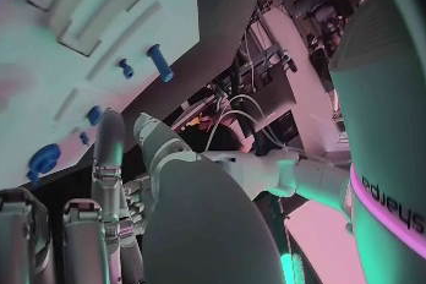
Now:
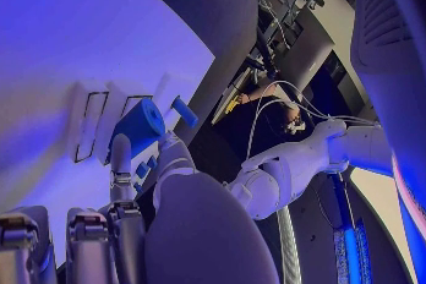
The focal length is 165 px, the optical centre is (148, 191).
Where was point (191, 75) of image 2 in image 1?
[176, 36]
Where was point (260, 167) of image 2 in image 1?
[216, 162]
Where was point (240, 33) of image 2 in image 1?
[225, 39]
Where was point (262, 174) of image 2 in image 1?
[219, 167]
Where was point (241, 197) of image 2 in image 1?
hidden
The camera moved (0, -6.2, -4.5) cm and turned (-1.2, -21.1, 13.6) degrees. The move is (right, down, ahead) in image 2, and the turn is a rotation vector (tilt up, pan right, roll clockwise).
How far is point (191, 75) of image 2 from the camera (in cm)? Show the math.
Same point in image 1: (176, 36)
Lens distortion: too large to triangulate
Depth by eye ≈ 22.7 cm
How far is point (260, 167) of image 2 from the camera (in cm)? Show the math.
Same point in image 1: (216, 162)
Lens distortion: too large to triangulate
Depth by eye ≈ 31.8 cm
